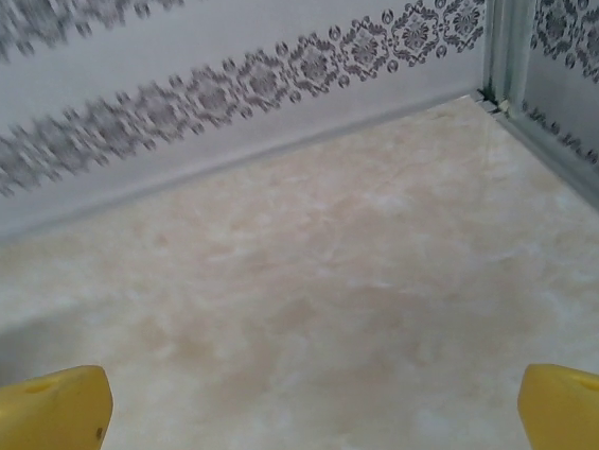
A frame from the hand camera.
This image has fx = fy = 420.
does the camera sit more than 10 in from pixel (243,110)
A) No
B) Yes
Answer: B
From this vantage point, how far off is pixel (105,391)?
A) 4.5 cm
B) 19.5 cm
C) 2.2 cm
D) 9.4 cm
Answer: D
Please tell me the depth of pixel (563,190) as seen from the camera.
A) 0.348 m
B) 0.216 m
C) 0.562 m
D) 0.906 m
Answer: A
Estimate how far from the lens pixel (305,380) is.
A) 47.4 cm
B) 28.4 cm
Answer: B
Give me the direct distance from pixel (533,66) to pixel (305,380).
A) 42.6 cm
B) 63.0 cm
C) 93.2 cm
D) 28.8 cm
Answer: A
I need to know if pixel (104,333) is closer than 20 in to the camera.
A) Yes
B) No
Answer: A
